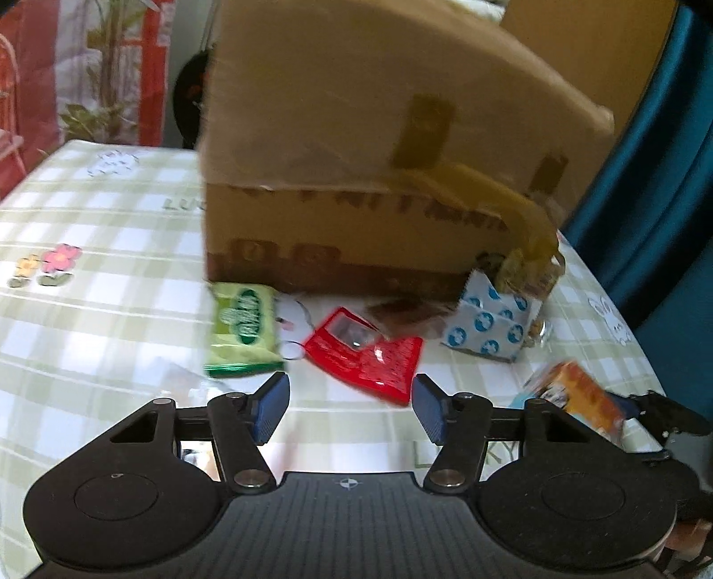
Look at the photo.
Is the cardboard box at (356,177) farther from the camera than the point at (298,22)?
Yes
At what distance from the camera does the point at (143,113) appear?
It's 778 mm away.
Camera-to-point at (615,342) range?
It's 434 mm away.
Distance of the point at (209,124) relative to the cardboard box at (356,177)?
I'd say 86 mm.
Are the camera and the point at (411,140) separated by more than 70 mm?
Yes
